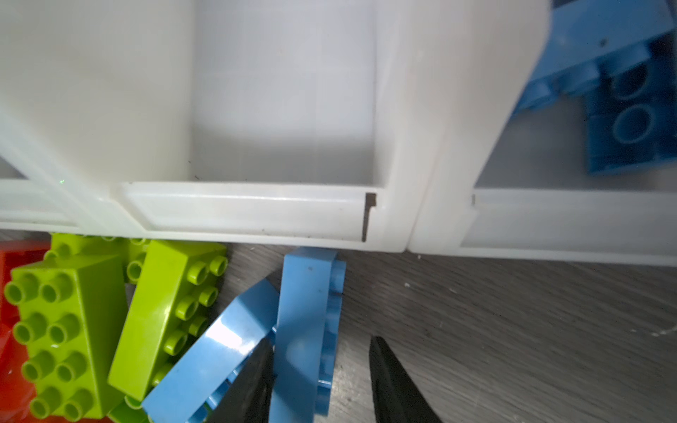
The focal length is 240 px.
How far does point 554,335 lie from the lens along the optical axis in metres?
0.109

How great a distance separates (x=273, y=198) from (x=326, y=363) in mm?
66

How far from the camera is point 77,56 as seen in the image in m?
0.076

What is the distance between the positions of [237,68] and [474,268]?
154mm

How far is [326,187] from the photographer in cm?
7.9

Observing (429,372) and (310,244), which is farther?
(429,372)

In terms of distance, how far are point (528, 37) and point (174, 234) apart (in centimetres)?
11.8

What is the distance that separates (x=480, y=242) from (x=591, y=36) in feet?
0.234

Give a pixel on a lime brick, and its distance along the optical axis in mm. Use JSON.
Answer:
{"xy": [165, 314], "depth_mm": 101}

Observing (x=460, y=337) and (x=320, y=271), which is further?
(x=460, y=337)

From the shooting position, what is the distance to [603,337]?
10.6 centimetres

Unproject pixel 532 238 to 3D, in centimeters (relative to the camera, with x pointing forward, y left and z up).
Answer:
(7.6, -6.7, -0.8)

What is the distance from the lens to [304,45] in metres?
0.123

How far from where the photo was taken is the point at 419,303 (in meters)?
0.117

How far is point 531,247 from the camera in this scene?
0.079 meters

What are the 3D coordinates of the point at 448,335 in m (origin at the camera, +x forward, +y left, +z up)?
(0.115, -0.060, -0.056)

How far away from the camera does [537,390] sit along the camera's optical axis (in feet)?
0.359
